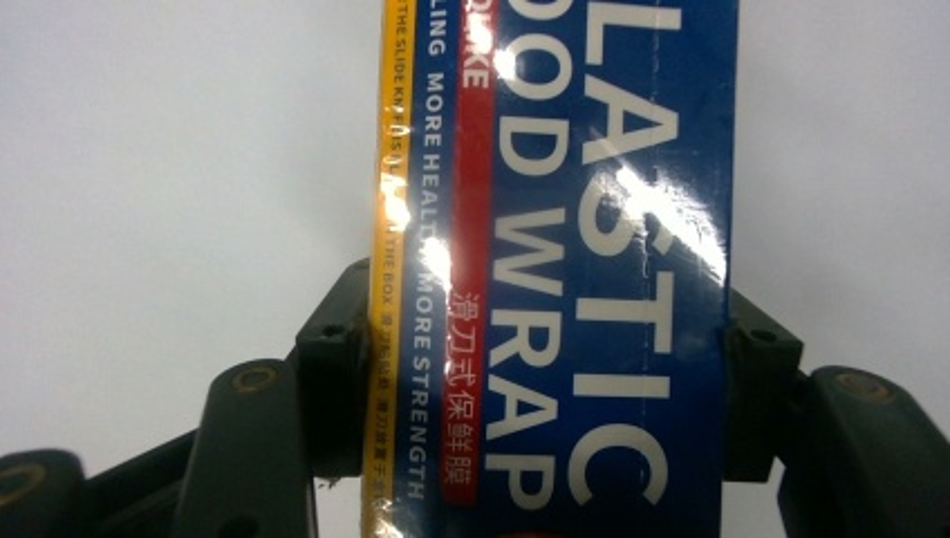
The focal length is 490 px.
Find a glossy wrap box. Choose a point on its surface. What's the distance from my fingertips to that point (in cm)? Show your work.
Where the fingertips would meet: pixel (512, 297), depth ≈ 11.2 cm
Glossy wrap box: pixel (550, 294), depth ≈ 6.2 cm
Forward = object depth - fingertip depth = 6.2 - 11.2 = -5.0 cm
Right of the fingertips ≈ 0.1 cm
Down from the fingertips ≈ -0.3 cm
Straight-line distance = √(forward² + right² + down²) = √((-5.0)² + 0.1² + (-0.3)²) = 5.0 cm
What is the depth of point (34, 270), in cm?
15.7
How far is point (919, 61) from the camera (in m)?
0.150
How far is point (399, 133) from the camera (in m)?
0.064
